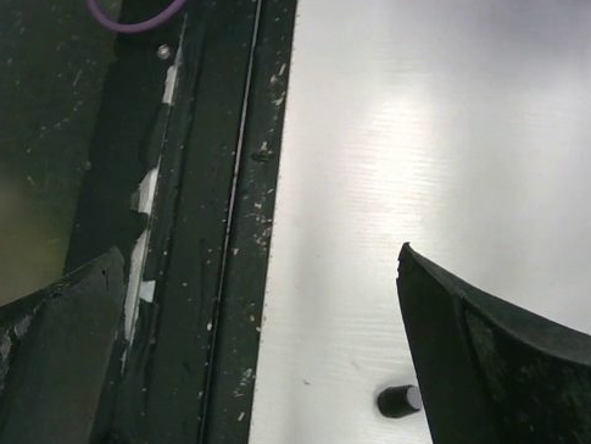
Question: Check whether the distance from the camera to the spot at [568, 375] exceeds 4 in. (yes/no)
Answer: No.

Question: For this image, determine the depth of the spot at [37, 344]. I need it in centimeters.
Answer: 9.5 cm.

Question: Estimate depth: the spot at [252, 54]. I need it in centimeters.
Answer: 41.4 cm.

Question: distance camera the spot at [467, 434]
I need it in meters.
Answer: 0.098 m.

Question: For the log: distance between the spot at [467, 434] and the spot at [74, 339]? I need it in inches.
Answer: 3.5 in.

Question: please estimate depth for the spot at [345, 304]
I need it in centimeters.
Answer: 35.4 cm.

